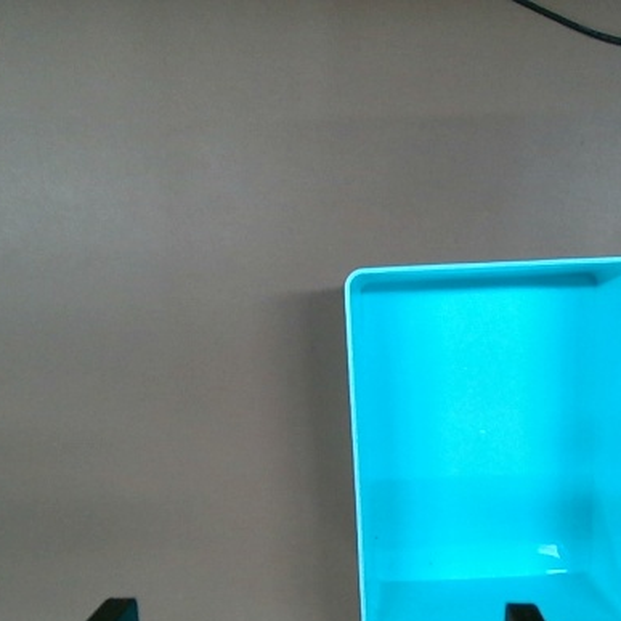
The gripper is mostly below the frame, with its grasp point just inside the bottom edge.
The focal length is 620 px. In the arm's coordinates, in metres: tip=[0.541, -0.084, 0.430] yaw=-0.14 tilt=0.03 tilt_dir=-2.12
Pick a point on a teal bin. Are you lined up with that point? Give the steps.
Teal bin: at (501, 270)
Where the gripper would land: (355, 403)
Error right in the picture ≈ 0.116 m
Error up in the picture ≈ 0.102 m
Picture right, in the arm's axes = (cos(yaw), sin(yaw)) = (cos(-0.14), sin(-0.14)) = (0.990, -0.140)
Picture up, in the arm's axes = (-sin(yaw), cos(yaw)) = (0.140, 0.990)
Move = error right × picture right + error up × picture up = 0.116 × (0.990, -0.140) + 0.102 × (0.140, 0.990) = (0.129, 0.085) m
Goal = tip + move = (0.541, -0.084) + (0.129, 0.085) = (0.670, 0.001) m
Distance to move = √(0.129² + 0.085²) = 0.154 m
Lined up (within 0.02 m)? 0.154 ≥ 0.02, so no
